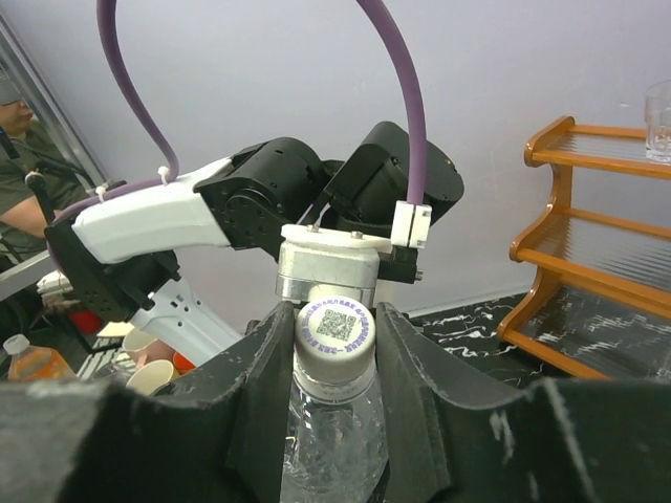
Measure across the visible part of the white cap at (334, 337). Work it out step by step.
Real size ≈ 3.7 cm
Opposite edges: (334, 296), (334, 400)
Size in the image = 400 - 296 = 104 px
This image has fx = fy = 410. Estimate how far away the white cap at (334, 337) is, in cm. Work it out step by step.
Depth = focal length * real size / size in the image = 410 * 3.7 / 104 = 14.6 cm
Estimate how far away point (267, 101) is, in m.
0.617
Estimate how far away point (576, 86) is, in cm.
60.5
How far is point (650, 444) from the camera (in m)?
0.031
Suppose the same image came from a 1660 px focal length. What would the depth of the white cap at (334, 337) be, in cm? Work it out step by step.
Depth = focal length * real size / size in the image = 1660 * 3.7 / 104 = 59.1 cm
